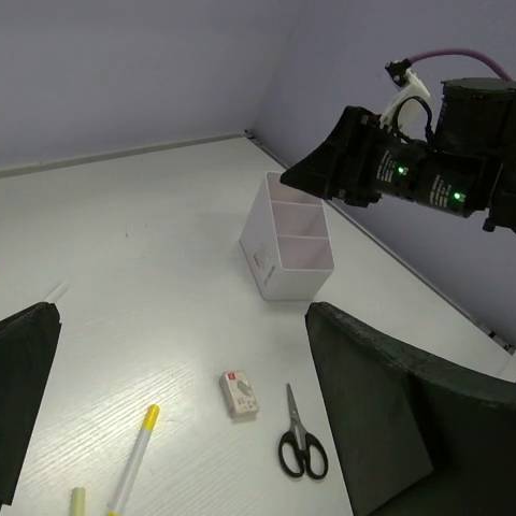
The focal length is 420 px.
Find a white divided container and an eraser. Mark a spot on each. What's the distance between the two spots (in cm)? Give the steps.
White divided container: pixel (284, 241), depth ≈ 61.4 cm
Eraser: pixel (239, 392), depth ≈ 50.2 cm
Offset in the image plane ≈ 20.2 cm
Depth offset = 61.4 - 50.2 = 11.2 cm
Distance = √(offset in the image plane² + depth offset²) = √(20.2² + 11.2²) = 23.1 cm
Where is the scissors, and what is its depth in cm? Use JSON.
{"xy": [300, 441], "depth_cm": 49.0}
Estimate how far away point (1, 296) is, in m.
0.52
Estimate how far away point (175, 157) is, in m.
0.86
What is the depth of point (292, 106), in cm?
96.4
